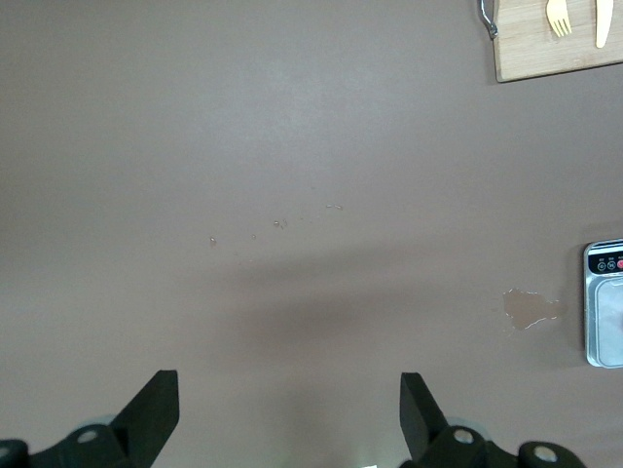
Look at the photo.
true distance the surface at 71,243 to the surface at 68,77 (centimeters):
25
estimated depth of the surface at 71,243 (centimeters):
59
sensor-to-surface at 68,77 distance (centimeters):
54
